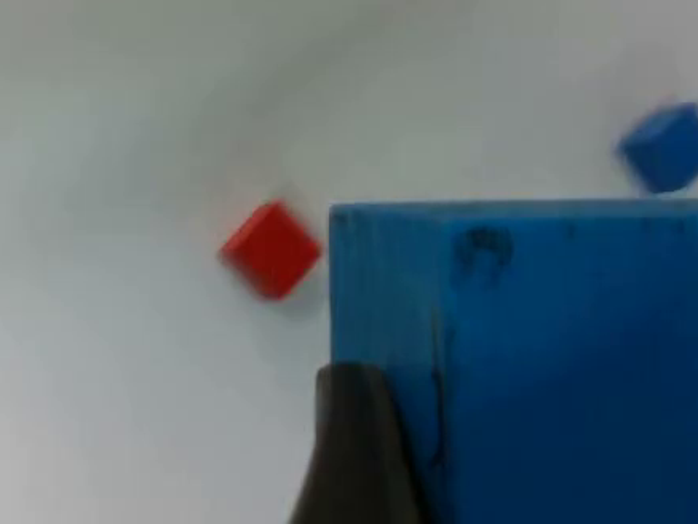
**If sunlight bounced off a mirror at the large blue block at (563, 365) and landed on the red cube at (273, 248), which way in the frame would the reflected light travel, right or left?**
Left.

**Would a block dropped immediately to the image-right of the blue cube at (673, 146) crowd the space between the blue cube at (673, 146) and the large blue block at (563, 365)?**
No.

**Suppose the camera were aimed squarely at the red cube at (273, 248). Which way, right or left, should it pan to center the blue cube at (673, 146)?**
Right.

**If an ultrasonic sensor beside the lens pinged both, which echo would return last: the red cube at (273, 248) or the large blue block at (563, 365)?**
The red cube.

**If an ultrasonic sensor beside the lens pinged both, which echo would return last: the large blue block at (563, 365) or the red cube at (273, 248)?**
The red cube.

